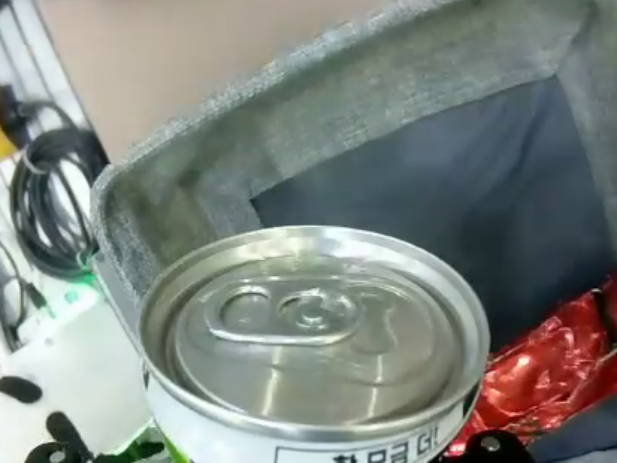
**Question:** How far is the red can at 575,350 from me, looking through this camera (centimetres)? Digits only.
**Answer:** 20.4

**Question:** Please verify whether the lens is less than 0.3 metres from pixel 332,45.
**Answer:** yes

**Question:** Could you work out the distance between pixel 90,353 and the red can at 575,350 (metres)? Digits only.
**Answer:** 0.408

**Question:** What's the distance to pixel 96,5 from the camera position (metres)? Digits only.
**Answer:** 0.267

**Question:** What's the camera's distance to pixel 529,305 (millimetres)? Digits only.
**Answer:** 244

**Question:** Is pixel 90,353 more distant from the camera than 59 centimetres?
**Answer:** no

